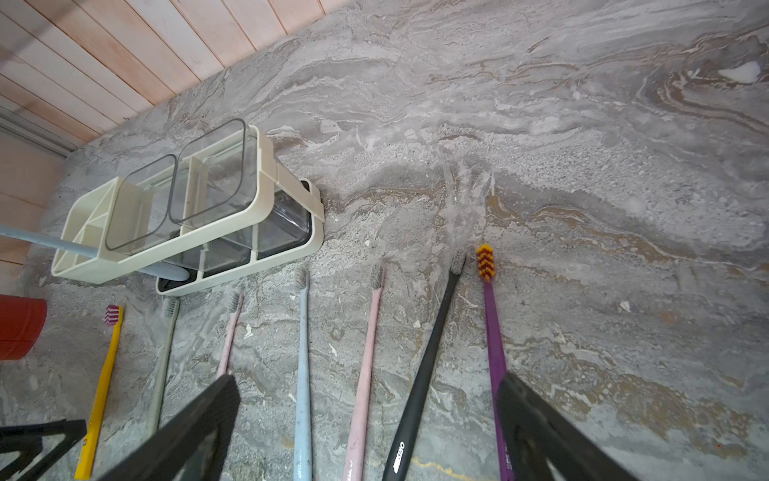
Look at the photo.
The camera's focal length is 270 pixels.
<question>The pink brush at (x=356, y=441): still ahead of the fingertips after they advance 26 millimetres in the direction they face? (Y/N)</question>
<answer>Y.</answer>
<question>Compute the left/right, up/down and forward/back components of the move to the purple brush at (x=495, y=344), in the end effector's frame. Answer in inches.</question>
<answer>Right 3.7 inches, down 2.7 inches and forward 3.3 inches.</answer>
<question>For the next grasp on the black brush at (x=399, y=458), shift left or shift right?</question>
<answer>Right.</answer>
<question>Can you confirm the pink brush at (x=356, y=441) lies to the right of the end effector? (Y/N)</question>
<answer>N.</answer>
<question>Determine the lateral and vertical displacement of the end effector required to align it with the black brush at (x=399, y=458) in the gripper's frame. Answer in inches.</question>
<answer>Right 0.8 inches and down 5.4 inches.</answer>
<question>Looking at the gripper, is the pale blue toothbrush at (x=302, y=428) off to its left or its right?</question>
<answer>Left.</answer>
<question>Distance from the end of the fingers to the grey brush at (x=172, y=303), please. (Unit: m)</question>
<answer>0.347 metres.</answer>
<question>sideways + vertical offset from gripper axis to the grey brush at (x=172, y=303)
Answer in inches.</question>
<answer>Left 9.8 inches and down 5.2 inches.</answer>
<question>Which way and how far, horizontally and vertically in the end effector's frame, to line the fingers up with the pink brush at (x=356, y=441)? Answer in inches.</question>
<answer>Left 0.4 inches and down 5.6 inches.</answer>
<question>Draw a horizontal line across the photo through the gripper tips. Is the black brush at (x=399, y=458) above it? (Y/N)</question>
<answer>N.</answer>
